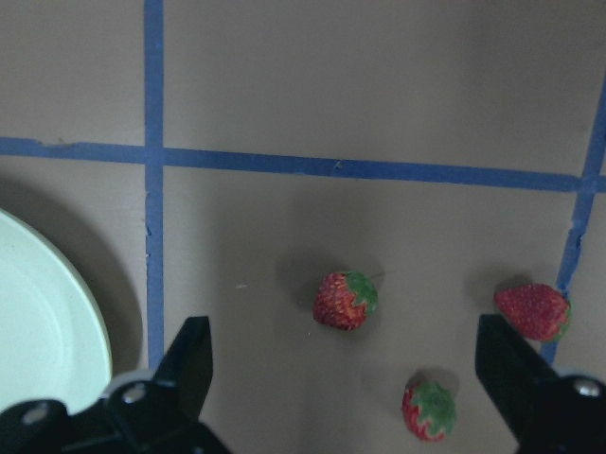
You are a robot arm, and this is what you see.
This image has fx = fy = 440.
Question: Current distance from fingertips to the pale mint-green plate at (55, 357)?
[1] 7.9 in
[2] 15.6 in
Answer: 1

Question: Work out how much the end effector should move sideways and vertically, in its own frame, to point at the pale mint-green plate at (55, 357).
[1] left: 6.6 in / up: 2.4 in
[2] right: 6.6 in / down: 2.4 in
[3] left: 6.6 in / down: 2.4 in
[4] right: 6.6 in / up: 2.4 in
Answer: 3

